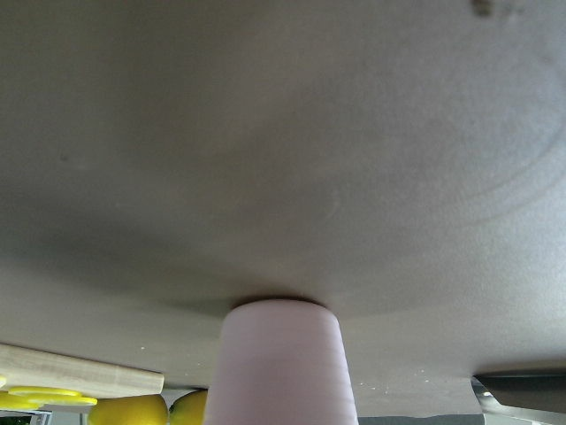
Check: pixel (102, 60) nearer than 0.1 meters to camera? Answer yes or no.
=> Yes
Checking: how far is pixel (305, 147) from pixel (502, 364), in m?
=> 0.301
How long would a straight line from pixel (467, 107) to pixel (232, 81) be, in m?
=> 0.048
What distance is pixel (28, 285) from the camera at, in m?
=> 0.179
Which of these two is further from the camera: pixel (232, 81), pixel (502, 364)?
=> pixel (502, 364)
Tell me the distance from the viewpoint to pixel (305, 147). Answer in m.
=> 0.095
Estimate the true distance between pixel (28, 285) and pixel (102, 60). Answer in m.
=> 0.144
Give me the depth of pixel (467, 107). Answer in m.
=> 0.084
